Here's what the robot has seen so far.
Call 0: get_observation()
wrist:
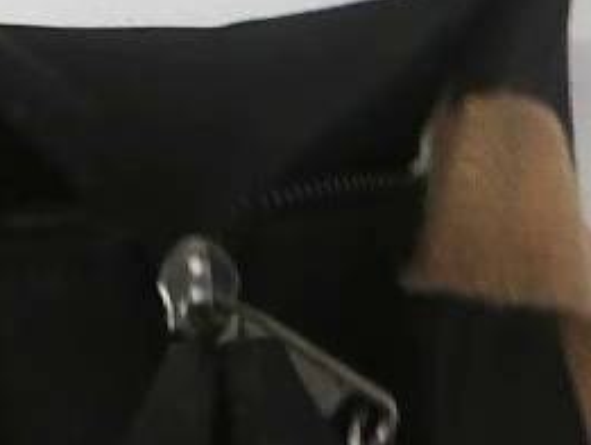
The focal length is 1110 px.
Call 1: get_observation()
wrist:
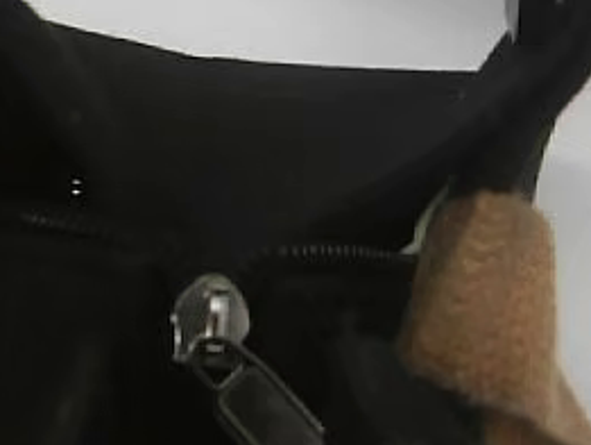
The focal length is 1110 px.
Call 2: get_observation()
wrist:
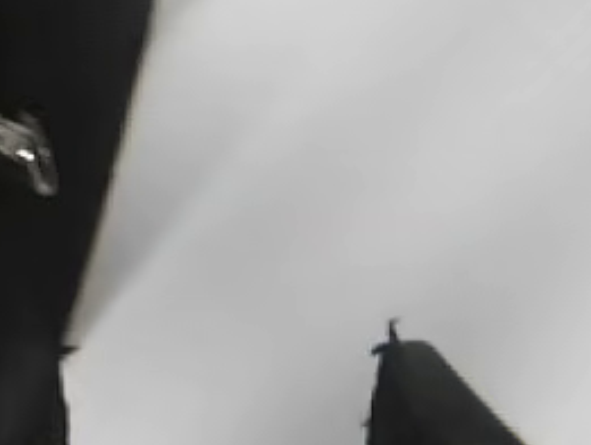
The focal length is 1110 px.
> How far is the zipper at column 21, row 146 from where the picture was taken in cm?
Roughly 32.8 cm.
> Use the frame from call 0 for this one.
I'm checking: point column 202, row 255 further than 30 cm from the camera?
no
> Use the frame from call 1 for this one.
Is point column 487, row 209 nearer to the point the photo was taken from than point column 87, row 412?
no
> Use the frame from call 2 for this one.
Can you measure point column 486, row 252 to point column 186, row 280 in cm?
Estimated: 11.1 cm.
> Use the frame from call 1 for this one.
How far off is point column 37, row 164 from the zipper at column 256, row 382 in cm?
I get 3.9 cm.
